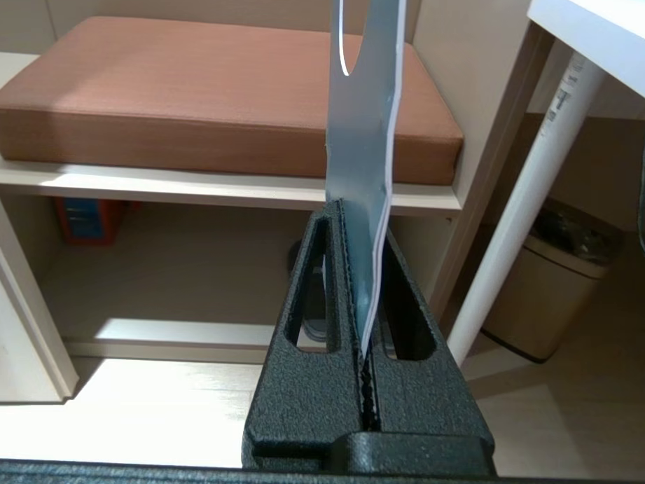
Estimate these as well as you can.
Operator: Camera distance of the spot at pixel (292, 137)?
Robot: 65.6 cm.
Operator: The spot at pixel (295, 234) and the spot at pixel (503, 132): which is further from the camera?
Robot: The spot at pixel (295, 234).
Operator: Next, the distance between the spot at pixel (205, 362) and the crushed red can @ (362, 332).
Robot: Crushed red can not found.
